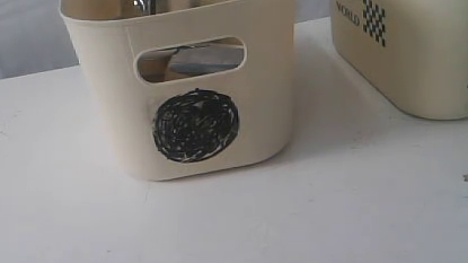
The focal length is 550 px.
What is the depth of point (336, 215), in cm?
42.4
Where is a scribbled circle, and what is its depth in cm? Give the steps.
Location: (196, 122)
Edge pixels: (154, 140), (236, 112)
Apparent span = √((236 - 154)² + (140 - 112)²) = 87 px
Actual span ≈ 7.2 cm
Depth = focal length · actual span / apparent span = 550 · 7.2 / 87 = 45.5 cm
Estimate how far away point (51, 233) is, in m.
0.46
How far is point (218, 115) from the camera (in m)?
0.46
